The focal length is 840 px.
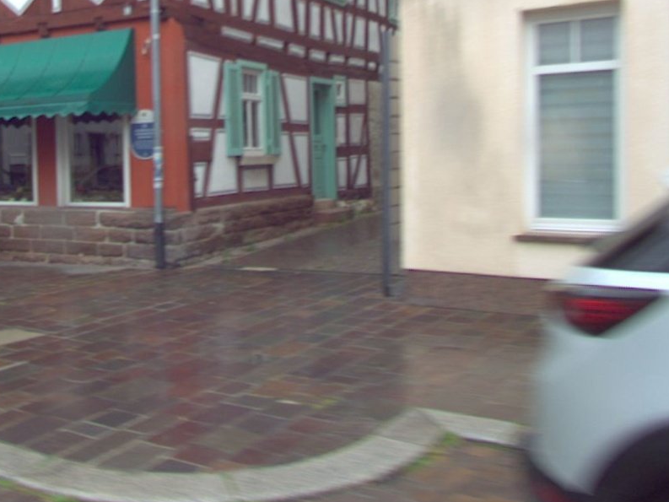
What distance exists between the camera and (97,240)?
11015 millimetres

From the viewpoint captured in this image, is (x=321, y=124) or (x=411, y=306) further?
(x=321, y=124)

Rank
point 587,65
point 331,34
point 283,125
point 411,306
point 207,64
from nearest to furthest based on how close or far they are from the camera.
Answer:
point 587,65, point 411,306, point 207,64, point 283,125, point 331,34

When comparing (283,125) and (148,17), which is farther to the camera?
(283,125)

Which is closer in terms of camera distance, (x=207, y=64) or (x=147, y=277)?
(x=147, y=277)

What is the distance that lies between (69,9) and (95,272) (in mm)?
3521

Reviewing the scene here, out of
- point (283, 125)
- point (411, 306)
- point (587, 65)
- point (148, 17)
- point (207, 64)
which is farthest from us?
point (283, 125)

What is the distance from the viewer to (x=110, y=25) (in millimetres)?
10653

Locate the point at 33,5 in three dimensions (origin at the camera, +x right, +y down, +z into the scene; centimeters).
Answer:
(-421, -337, 1116)

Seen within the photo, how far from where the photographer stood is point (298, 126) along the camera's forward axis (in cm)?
1428

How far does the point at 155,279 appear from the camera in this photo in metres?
10.6

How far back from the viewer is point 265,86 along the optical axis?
13.1 metres

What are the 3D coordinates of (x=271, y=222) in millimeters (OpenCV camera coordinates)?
(-987, -431, 13242)

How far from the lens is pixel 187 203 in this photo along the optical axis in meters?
10.9

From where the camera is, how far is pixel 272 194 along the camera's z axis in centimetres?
1330

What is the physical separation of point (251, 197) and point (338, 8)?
4.96 m

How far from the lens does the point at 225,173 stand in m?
11.9

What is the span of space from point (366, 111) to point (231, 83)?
5.83 meters

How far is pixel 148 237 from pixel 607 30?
5.84 meters

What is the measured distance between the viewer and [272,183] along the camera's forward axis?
13265mm

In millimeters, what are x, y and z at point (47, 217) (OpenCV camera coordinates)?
(-3966, -426, 11288)

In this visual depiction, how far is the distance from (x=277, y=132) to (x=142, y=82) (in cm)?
313

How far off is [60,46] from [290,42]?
4.23m
